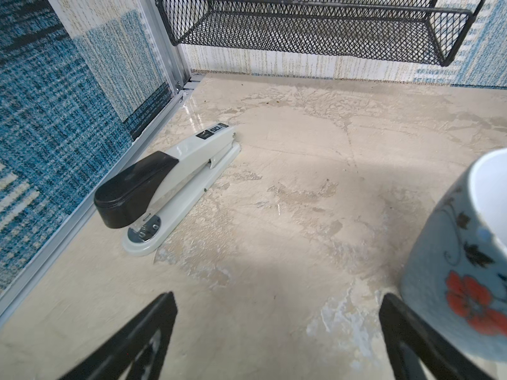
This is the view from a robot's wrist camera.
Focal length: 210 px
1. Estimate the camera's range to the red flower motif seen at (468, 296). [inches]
Somewhere near 3.6 in.
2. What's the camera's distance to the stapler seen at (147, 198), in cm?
Somewhere near 17.5 cm.
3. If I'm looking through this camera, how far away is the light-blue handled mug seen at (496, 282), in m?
It's roughly 0.078 m from the lens.
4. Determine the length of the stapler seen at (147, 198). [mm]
Maybe 149 mm.
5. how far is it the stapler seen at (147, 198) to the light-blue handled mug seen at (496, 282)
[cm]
~21.2 cm
